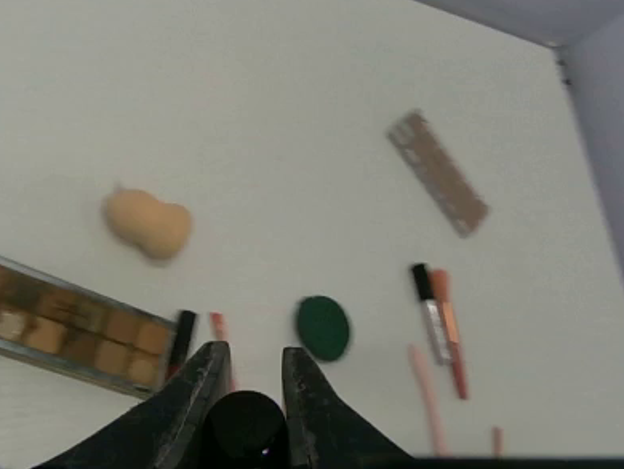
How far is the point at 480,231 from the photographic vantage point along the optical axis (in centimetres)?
63.9

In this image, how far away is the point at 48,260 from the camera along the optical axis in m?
0.376

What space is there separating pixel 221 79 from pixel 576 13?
1.803ft

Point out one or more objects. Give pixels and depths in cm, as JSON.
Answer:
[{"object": "brown palette", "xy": [63, 322], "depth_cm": 36.1}, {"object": "black cap", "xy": [248, 429], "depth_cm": 10.6}, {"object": "dark-green compact", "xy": [322, 327], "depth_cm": 47.1}, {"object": "beige sponge", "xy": [148, 221], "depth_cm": 39.2}]

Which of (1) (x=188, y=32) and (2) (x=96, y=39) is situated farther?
(1) (x=188, y=32)

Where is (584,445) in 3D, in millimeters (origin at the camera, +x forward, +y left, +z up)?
(616, -271, -210)

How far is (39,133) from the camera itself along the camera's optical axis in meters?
0.402

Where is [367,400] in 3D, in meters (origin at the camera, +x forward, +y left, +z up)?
(0.480, -0.043, -0.129)

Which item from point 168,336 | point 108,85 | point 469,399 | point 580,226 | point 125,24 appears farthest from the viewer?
point 580,226

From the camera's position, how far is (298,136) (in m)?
0.537

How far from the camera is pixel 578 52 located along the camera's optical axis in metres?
0.908

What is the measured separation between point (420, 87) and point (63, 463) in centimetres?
63.0

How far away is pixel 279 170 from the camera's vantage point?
0.511 metres

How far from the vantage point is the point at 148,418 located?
0.094 metres

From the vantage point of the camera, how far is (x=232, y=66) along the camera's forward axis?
1.711 ft

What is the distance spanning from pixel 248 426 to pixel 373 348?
0.404 m

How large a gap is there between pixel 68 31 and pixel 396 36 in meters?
0.349

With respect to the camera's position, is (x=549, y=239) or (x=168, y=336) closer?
(x=168, y=336)
